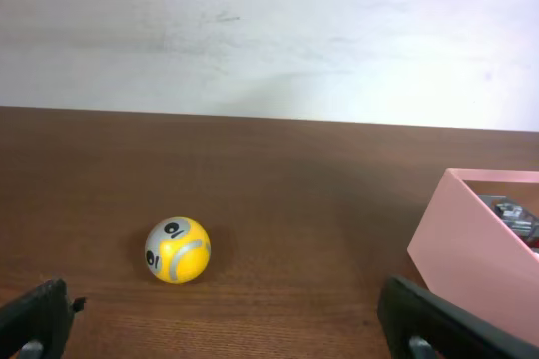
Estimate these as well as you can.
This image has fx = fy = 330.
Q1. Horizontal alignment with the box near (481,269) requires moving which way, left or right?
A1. Going by the photo, right.

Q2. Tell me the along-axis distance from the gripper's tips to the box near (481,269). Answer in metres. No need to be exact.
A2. 0.09 m more.

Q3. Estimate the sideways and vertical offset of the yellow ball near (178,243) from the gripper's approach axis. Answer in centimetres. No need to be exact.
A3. Shift 4 cm to the left and 10 cm down.

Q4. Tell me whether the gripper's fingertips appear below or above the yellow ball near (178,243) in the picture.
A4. In the picture, the gripper's fingertips are below the yellow ball near (178,243).

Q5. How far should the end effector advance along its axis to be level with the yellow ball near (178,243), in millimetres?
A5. That'd be 152 mm.

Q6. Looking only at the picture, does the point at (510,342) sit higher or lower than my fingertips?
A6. In the picture, the point at (510,342) appears lower than the fingertips.

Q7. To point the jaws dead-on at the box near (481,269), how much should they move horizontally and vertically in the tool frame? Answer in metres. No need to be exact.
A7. Aligning the claw with the box near (481,269) in gripper coordinates takes 0.16 m to the right and 0.07 m down.

